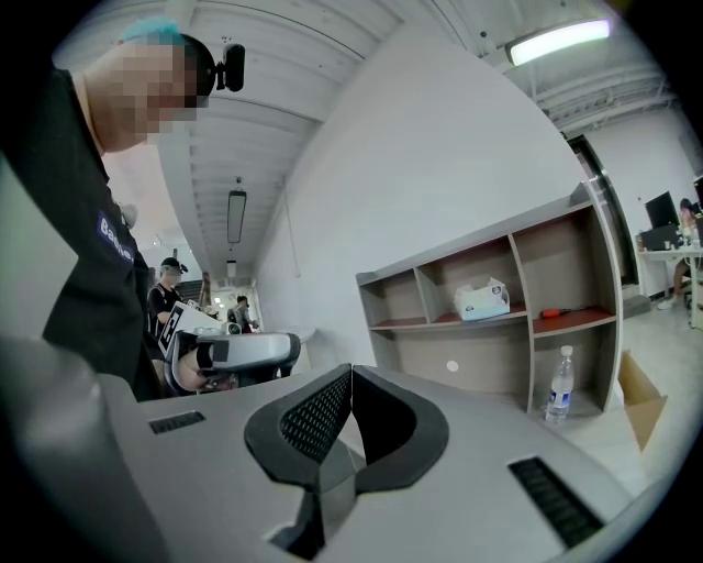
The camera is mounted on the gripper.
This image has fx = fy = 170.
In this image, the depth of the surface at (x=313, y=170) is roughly 1.290m.
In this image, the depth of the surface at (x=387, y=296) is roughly 0.823m.
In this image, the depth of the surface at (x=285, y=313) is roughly 2.150m.
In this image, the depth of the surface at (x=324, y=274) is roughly 1.270m.
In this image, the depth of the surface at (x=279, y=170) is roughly 1.690m.
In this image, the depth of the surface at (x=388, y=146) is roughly 0.711m.
